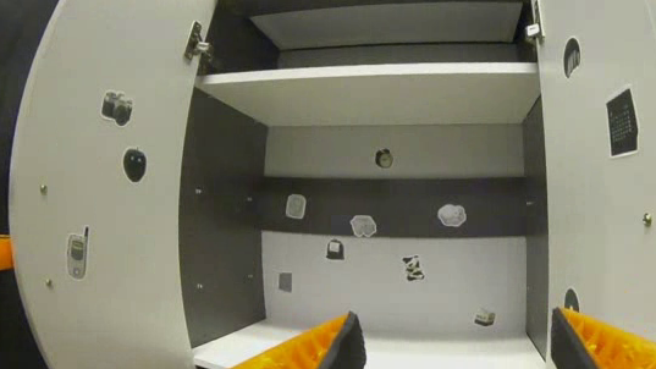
The distance between the lens and the white shoe cabinet at 381,95 is 62.0 centimeters.
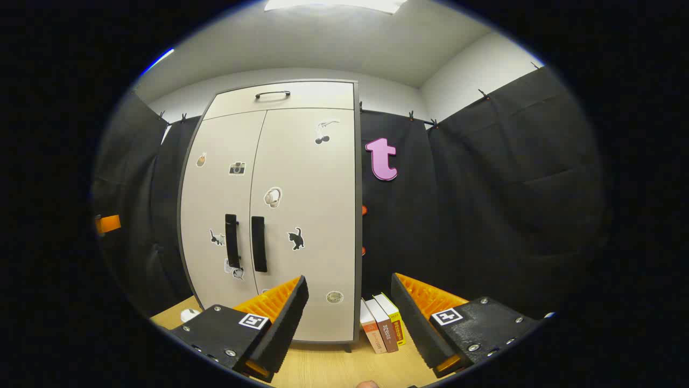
The distance between the lens and the dark handle at 271,94 is 47.2 centimeters.
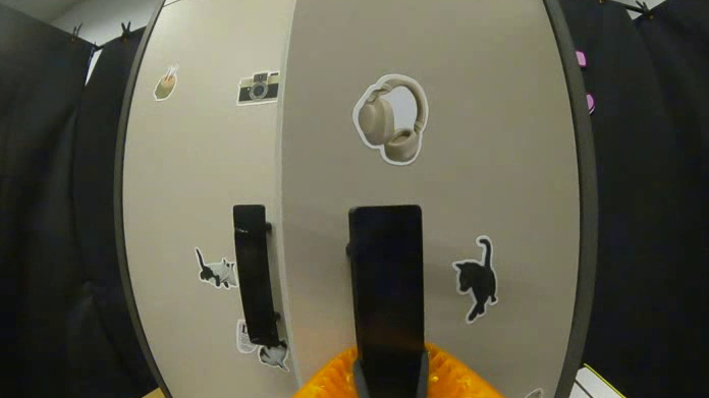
The distance between the lens and the point at 295,70 is 13.9 centimeters.
